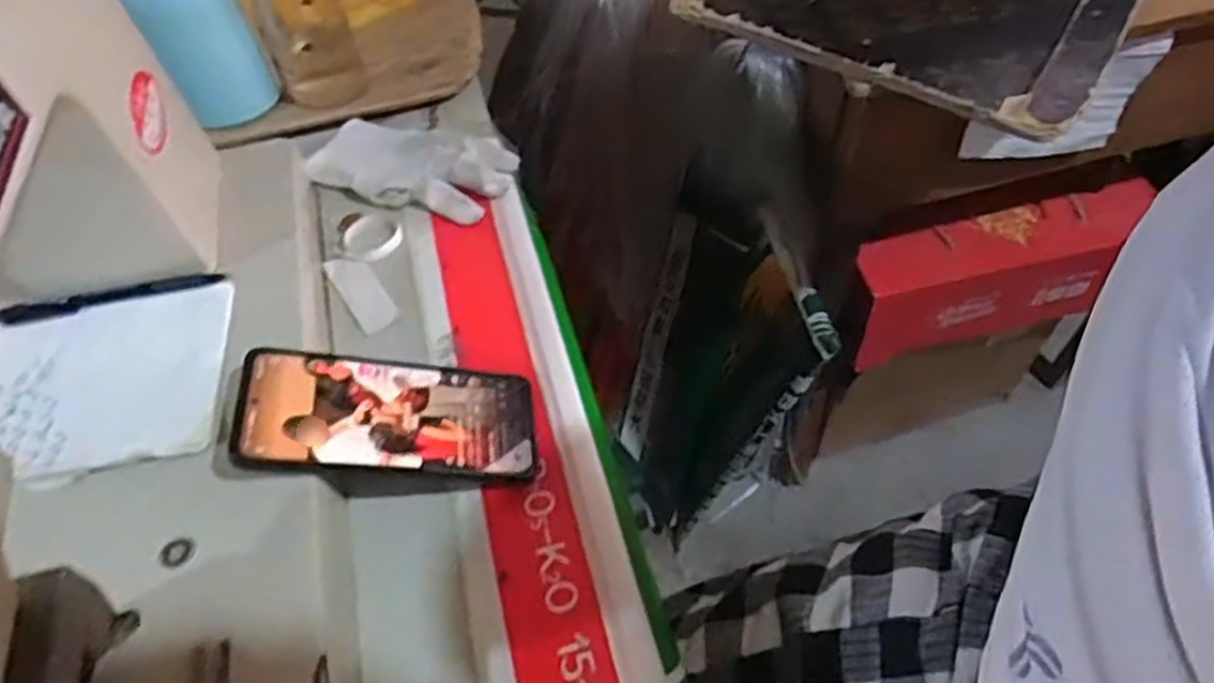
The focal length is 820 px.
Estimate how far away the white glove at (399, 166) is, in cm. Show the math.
Edge pixels: (307, 158), (510, 185)
True span parallel to the image plane ≈ 16.7 cm
Apparent span = √((510 − 307)² + (185 − 158)²) = 205 px
Distance from the camera = focal length × true span / apparent span = 820 × 16.7 / 205 = 66.8 cm
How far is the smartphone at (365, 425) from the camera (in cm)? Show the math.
Edge pixels: (234, 406), (536, 433)
True span parallel to the image plane ≈ 17.8 cm
Apparent span = √((536 − 234)² + (433 − 406)²) = 303 px
Distance from the camera = focal length × true span / apparent span = 820 × 17.8 / 303 = 48.2 cm
